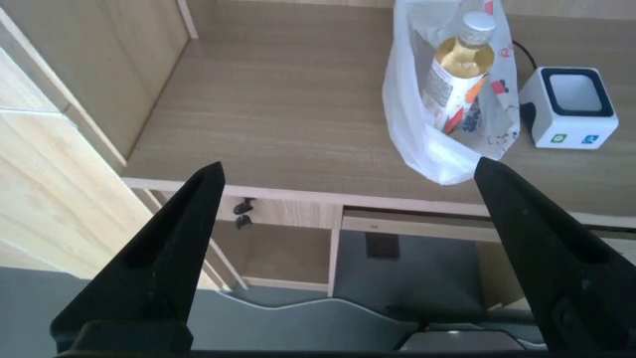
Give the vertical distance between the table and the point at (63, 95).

about 4.8 inches

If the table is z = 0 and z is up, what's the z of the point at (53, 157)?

about 0.6 inches

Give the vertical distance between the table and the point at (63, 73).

about 5.7 inches

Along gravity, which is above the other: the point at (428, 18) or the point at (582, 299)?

the point at (582, 299)

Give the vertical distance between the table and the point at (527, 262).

about 11.6 inches

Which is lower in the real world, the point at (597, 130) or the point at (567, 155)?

the point at (567, 155)

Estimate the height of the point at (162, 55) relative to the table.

about 1.4 inches

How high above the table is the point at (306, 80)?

about 0.0 inches

